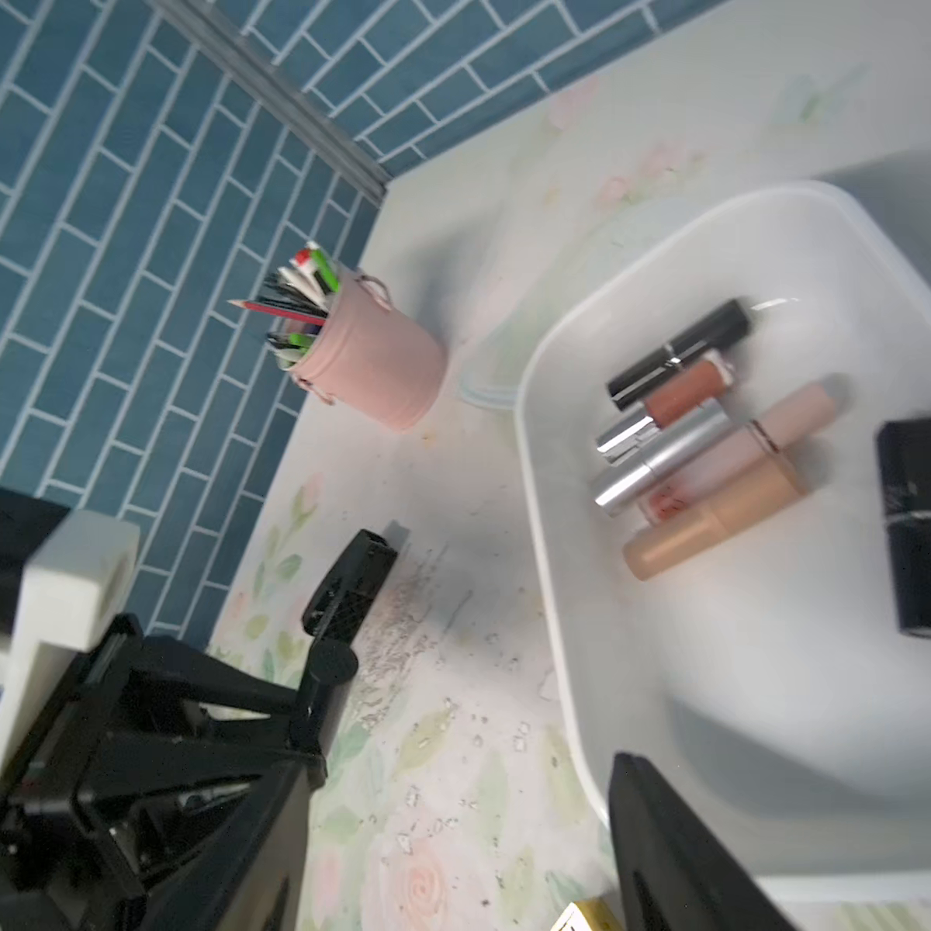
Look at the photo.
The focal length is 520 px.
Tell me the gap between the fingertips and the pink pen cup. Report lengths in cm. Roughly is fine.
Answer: Around 37 cm.
